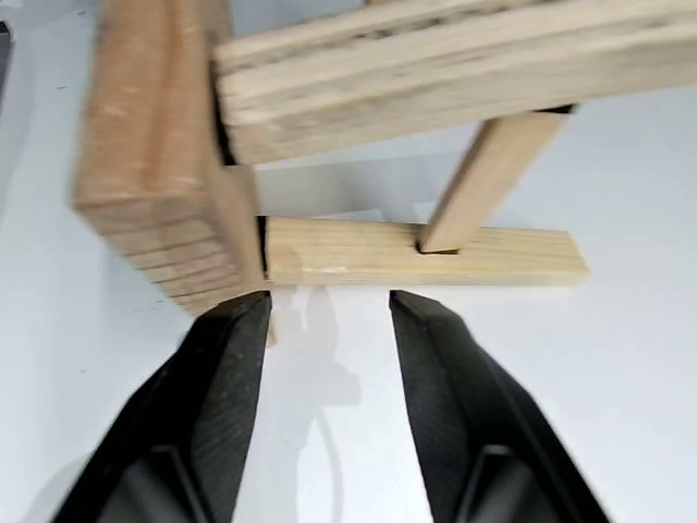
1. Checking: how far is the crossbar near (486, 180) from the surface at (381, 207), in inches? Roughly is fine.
4 in
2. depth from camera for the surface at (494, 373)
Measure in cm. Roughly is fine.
6 cm
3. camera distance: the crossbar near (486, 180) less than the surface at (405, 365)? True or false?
false
